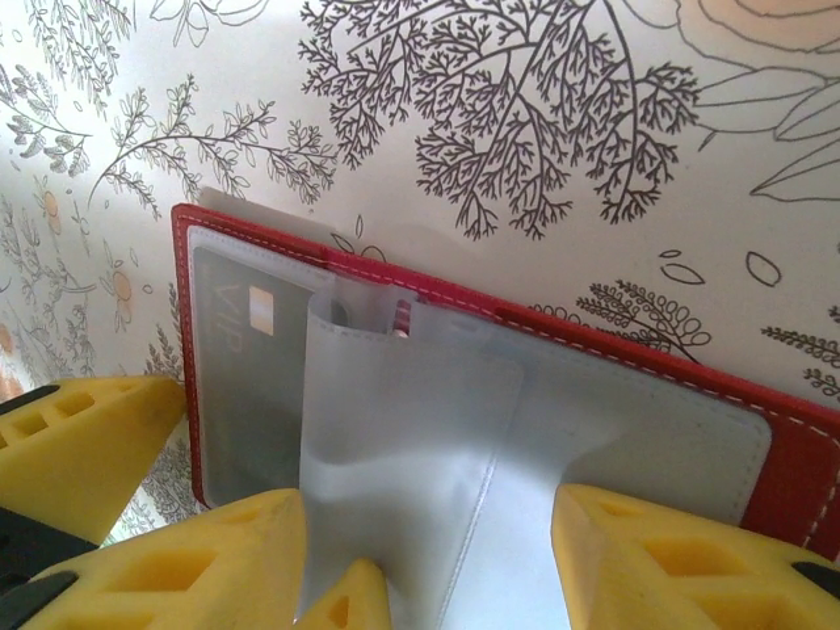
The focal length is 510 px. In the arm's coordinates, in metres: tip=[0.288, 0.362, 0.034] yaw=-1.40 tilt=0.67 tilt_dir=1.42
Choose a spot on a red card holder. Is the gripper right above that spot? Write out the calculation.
Red card holder: at (794, 504)
Going straight down, the gripper lands at: (469, 477)
Gap right in the image ≈ 0.053 m
Gap up in the image ≈ 0.012 m (as if seen from straight overhead; perspective puts the point's pixel below the landing spot)
Image right, in the arm's axes = (cos(yaw), sin(yaw)) = (cos(-1.40), sin(-1.40)) = (0.170, -0.985)
Image up, in the arm's axes = (-sin(yaw), cos(yaw)) = (0.985, 0.170)
Move = gap right * image right + gap up * image up = 0.053 * (0.170, -0.985) + 0.012 * (0.985, 0.170) = (0.021, -0.050) m
Target = tip + move = (0.288, 0.362) + (0.021, -0.050) = (0.309, 0.312) m
Length of the move = sqrt(0.021^2 + (-0.050)^2) = 0.054 m
Lined up (within 0.02 m)? 0.054 >= 0.02, so no
